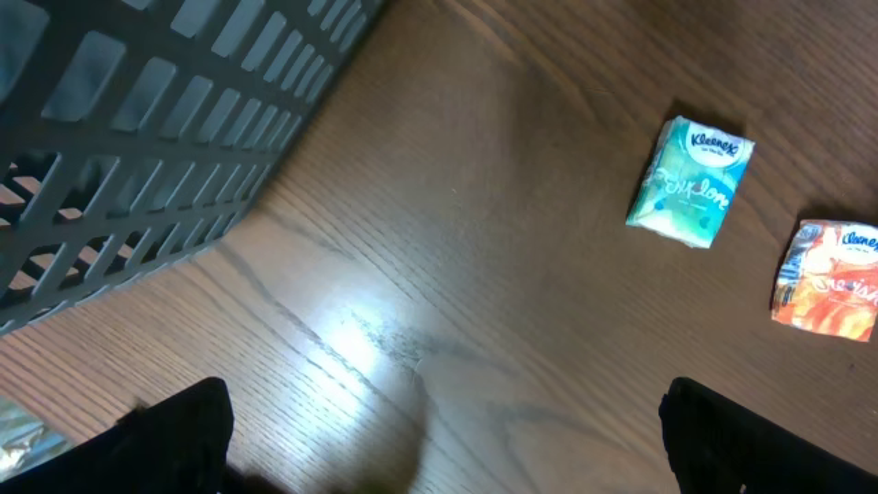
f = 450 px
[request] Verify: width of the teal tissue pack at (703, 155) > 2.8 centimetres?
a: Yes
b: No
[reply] a: Yes
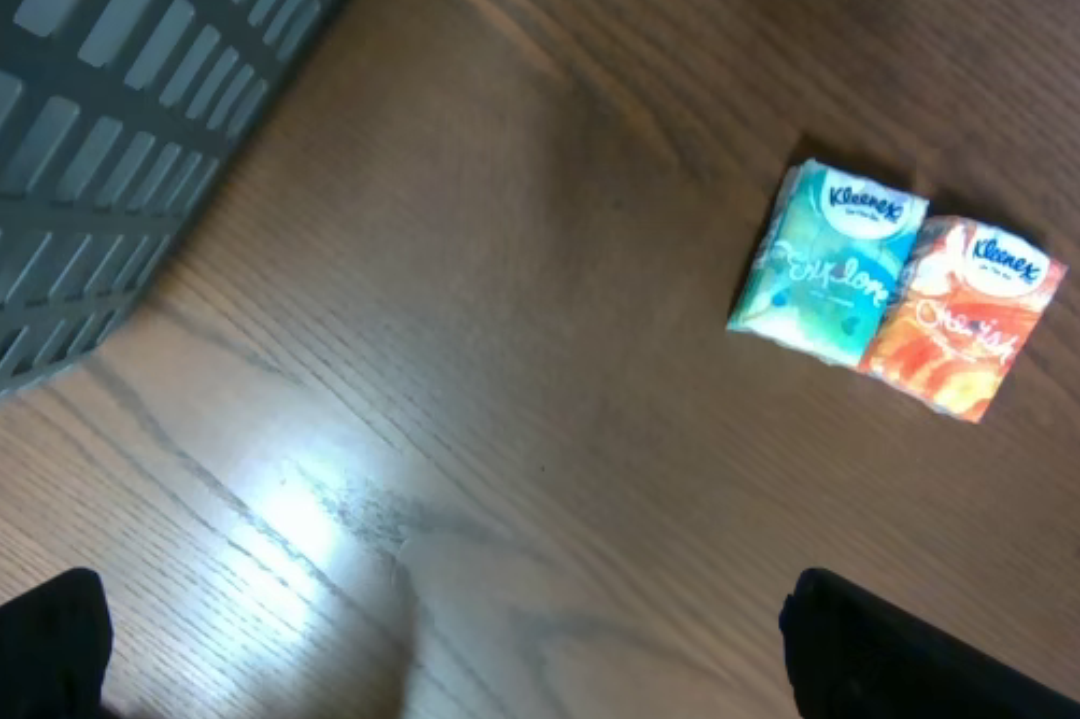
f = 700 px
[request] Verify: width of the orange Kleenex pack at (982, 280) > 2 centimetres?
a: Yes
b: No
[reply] a: Yes
